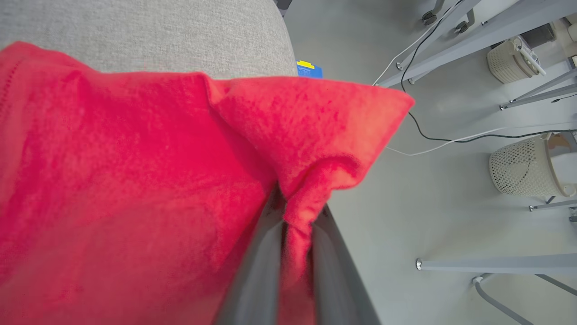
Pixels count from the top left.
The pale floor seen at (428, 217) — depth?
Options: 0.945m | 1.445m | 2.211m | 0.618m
0.945m
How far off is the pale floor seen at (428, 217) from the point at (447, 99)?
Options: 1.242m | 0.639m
0.639m
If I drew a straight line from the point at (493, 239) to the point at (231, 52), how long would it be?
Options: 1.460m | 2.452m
1.460m
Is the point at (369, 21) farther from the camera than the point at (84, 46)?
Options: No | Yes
Yes
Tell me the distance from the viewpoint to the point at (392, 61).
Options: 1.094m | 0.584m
1.094m
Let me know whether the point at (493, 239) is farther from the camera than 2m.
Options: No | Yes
No
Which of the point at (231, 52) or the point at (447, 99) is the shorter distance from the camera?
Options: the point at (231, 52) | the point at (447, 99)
the point at (231, 52)
